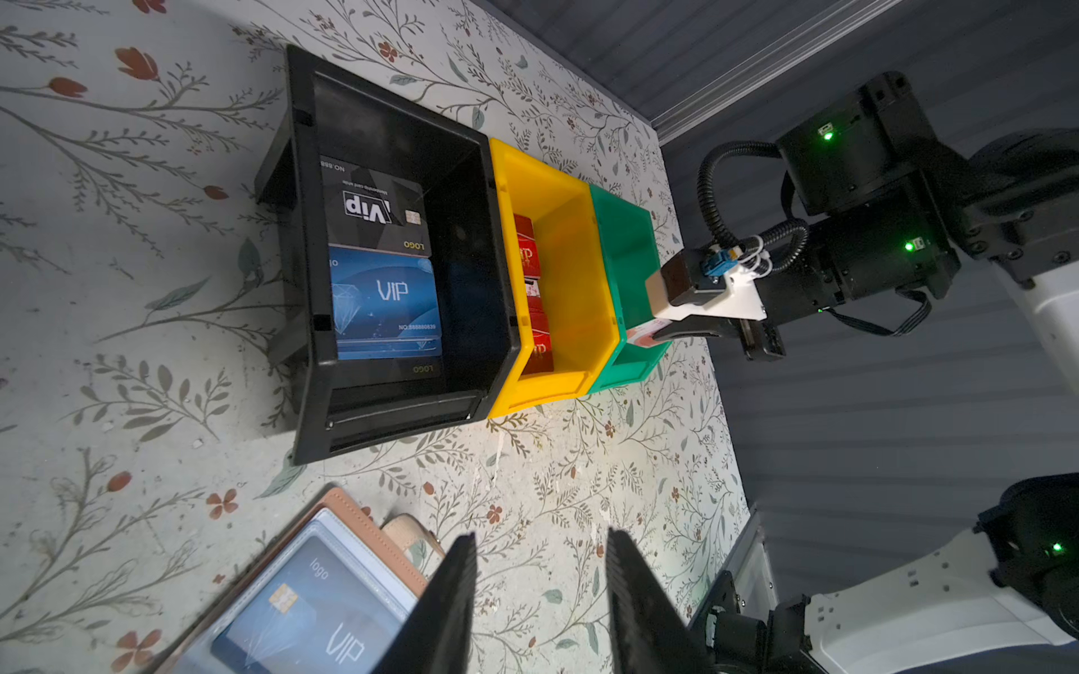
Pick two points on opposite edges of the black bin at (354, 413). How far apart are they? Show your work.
Actual size ≈ 13.2 cm
Edge pixels: (281, 257), (500, 222)
Apparent size = √((500 - 281)² + (257 - 222)²) = 222 px
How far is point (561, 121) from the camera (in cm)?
48.3
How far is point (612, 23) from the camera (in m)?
0.51
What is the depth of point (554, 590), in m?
0.32
